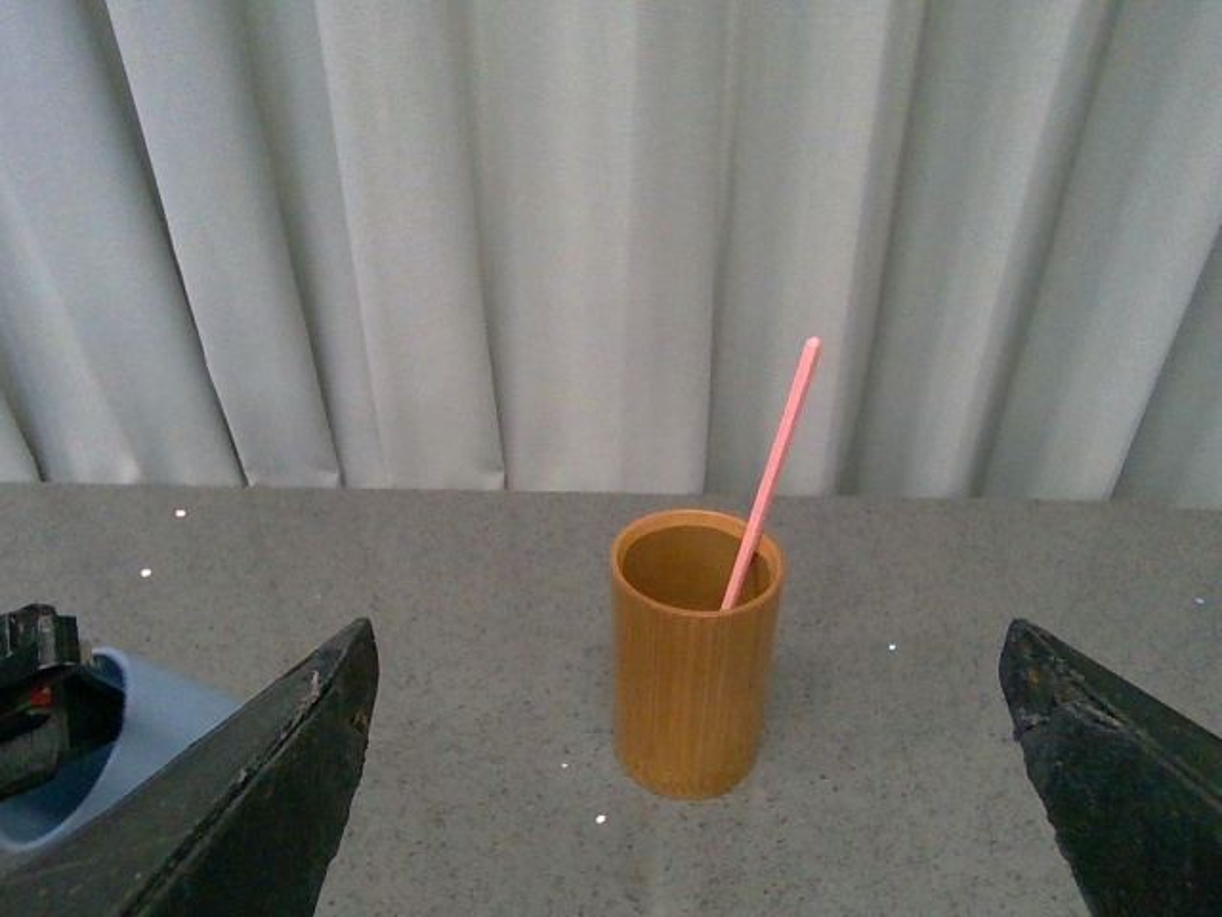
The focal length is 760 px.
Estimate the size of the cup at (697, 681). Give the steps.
Actual span ≈ 14.8 cm
Endpoints: (697, 511), (697, 797)
Apparent span = 797 - 511 = 286 px
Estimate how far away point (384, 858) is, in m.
0.369
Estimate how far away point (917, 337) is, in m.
0.620
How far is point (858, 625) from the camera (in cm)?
50.9
